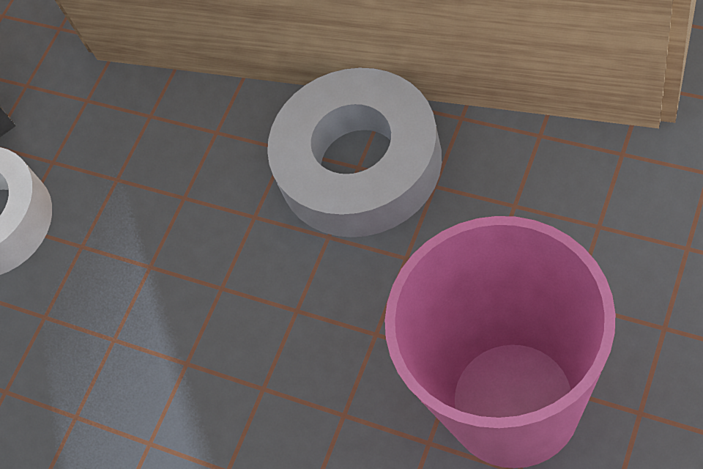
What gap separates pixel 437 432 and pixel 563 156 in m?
0.120

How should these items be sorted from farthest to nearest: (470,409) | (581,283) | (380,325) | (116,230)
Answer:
(116,230), (380,325), (470,409), (581,283)

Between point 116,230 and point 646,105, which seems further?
point 116,230

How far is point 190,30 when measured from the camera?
453mm

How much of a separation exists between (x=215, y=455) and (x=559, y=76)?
0.622 feet

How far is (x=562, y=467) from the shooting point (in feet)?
1.224

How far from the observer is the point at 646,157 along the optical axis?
1.381ft

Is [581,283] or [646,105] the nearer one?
[581,283]

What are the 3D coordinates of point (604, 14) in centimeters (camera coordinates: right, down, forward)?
(8.6, -7.5, 37.3)

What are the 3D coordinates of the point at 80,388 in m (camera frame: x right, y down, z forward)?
(-0.104, 0.059, 0.421)

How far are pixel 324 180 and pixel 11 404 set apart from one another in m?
0.149

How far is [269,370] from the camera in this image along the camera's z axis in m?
0.410

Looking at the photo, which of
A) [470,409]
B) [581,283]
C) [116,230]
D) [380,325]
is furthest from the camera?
[116,230]

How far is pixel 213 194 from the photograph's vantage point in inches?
17.73

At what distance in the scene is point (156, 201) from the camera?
454mm

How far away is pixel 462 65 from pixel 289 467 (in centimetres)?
16.5

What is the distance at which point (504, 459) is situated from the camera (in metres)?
0.358

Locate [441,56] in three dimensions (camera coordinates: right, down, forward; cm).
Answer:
(3.5, -6.8, 42.1)

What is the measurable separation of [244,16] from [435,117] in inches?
3.42

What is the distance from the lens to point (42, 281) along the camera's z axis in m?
0.447

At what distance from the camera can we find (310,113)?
43.6 cm

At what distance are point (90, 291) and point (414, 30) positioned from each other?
0.165m
